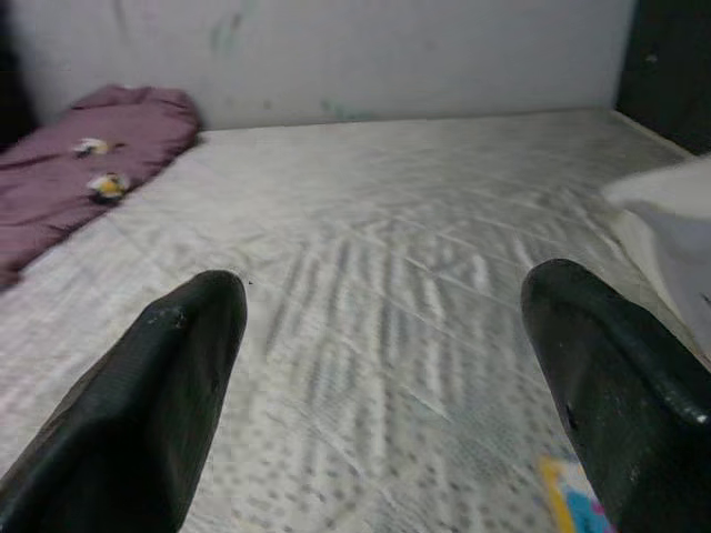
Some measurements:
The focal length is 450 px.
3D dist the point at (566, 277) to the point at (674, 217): 0.575 m.
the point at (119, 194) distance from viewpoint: 0.994 m.
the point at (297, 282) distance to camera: 0.659 m.
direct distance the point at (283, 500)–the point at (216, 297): 0.347 m.
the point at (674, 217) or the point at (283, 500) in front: The point at (283, 500).
